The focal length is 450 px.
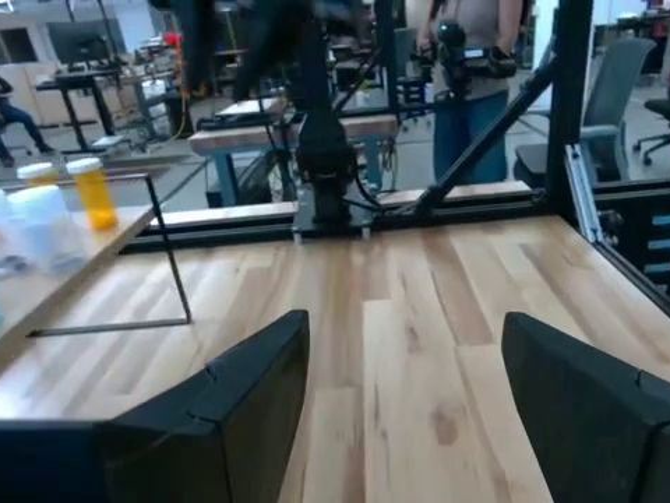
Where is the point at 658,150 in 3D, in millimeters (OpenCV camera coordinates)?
(2467, -775, 3231)

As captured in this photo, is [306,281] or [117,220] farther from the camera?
[306,281]

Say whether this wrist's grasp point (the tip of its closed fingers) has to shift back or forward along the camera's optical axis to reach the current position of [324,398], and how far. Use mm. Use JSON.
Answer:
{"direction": "forward", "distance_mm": 294}

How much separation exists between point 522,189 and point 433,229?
21.6 centimetres

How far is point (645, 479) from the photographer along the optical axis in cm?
5.7

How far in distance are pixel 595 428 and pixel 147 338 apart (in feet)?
1.743

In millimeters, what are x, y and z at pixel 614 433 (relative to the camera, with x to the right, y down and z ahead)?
(41, 27, 63)

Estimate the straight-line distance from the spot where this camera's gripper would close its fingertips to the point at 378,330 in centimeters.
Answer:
38.0

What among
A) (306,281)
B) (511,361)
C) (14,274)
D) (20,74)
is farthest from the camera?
(20,74)

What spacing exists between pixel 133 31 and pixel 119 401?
4.614 m

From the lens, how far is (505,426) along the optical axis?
34.2 cm

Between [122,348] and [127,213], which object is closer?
[127,213]

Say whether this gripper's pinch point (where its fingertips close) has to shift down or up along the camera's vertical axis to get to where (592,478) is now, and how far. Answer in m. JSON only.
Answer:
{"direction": "down", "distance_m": 0.017}

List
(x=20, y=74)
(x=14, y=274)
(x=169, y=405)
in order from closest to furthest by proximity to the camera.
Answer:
(x=169, y=405), (x=14, y=274), (x=20, y=74)

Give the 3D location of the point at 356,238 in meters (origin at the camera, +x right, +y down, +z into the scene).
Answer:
(0.035, -0.021, 0.707)

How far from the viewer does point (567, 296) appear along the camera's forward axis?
0.488 metres

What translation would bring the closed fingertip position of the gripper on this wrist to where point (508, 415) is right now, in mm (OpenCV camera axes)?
(121, 112, 244)

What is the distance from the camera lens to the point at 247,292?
0.594 metres

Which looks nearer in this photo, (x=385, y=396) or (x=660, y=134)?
(x=385, y=396)

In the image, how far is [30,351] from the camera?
0.540m

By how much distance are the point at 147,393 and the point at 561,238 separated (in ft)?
1.809

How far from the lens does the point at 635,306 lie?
1.488ft

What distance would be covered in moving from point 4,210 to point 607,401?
409mm

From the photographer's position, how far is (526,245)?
613 mm

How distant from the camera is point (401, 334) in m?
0.471

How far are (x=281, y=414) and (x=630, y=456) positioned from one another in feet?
0.184

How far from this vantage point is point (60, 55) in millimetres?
4177
